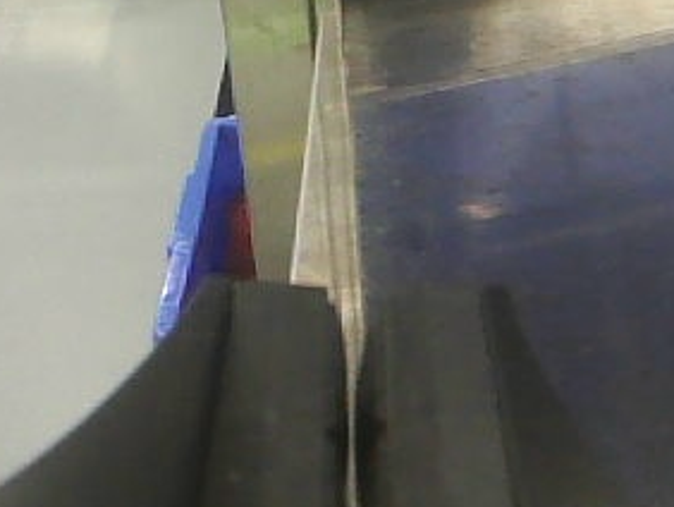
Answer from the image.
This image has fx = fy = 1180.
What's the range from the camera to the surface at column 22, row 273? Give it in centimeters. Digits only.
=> 176.1
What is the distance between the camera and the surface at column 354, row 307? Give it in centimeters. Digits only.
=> 38.7
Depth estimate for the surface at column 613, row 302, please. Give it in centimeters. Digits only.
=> 37.3
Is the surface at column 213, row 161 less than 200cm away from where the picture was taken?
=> yes
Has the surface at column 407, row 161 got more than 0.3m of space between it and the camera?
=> yes
